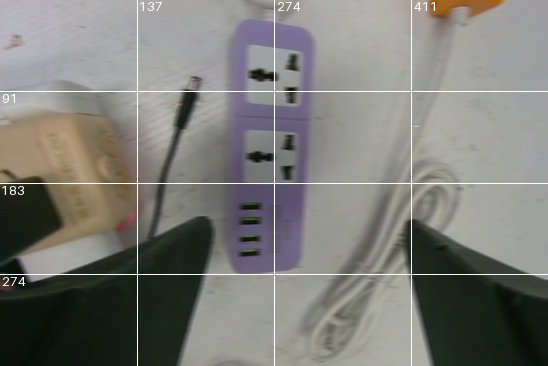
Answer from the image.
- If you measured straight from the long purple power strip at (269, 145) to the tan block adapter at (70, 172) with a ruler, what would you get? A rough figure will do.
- around 10 centimetres
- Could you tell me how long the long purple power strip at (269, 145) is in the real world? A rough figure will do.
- around 16 centimetres
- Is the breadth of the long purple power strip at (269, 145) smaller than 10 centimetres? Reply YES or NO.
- YES
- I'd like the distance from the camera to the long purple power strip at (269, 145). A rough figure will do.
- around 21 centimetres
